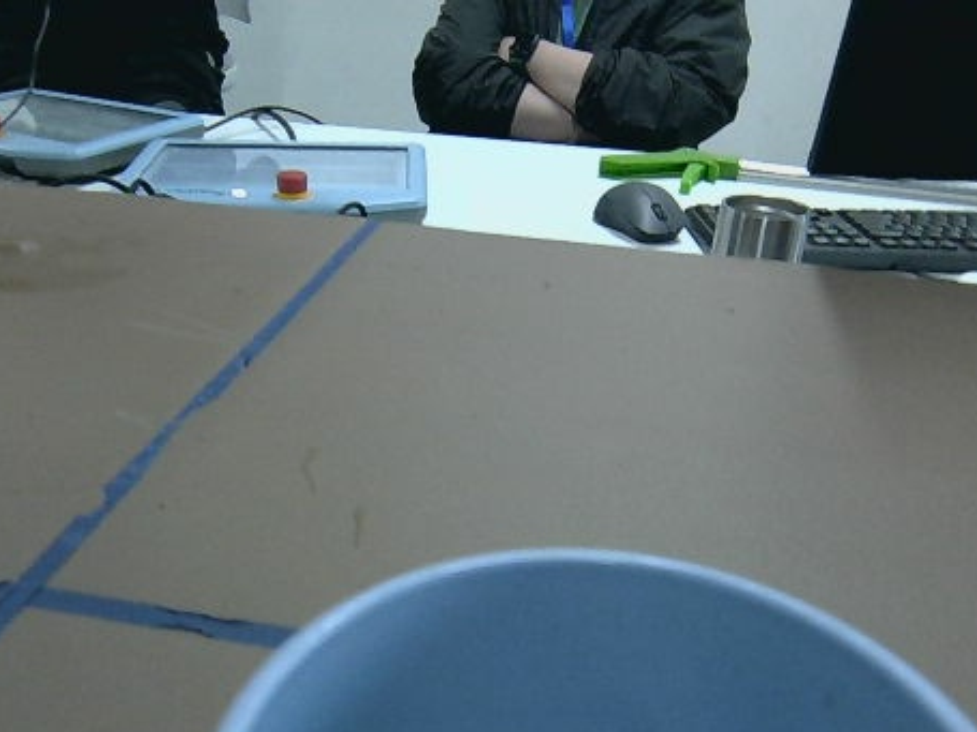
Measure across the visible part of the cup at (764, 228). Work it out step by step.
Real span ≈ 5.6 cm
Opposite edges: (716, 223), (804, 232)
Apparent span = √((804 - 716)² + (232 - 223)²) = 88 px
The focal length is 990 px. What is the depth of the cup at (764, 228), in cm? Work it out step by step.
Distance from the camera = focal length · real span / apparent span = 990 · 5.6 / 88 = 63.0 cm
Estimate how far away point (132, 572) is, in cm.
32.6
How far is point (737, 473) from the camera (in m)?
0.40
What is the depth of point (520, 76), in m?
1.44
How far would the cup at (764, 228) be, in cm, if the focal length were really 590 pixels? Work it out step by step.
Distance from the camera = focal length · real span / apparent span = 590 · 5.6 / 88 = 37.5 cm
